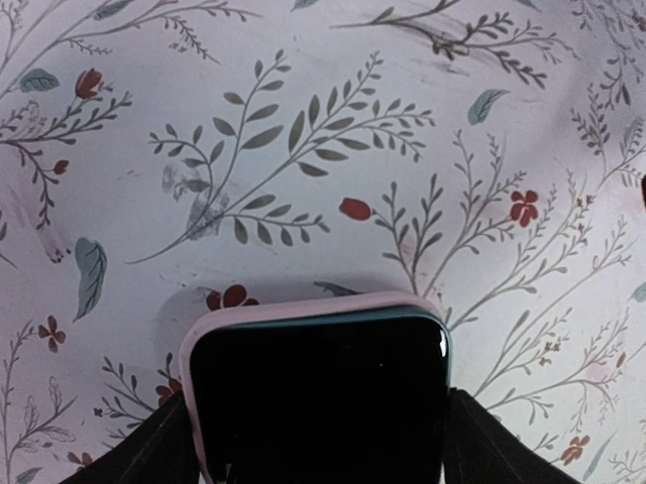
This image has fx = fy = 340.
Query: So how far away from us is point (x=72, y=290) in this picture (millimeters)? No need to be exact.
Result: approximately 93 mm
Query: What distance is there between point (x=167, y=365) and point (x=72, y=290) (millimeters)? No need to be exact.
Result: approximately 41 mm
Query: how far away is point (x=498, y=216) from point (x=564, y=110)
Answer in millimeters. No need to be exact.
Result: approximately 60 mm
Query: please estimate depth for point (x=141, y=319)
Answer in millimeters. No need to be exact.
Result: approximately 95 mm
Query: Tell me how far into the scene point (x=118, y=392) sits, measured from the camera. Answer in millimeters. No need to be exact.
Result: approximately 94 mm
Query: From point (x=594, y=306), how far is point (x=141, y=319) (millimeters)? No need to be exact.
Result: approximately 171 mm
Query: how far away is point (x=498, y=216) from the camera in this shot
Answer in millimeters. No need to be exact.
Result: approximately 106 mm
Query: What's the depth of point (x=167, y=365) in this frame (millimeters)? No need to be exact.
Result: approximately 96 mm
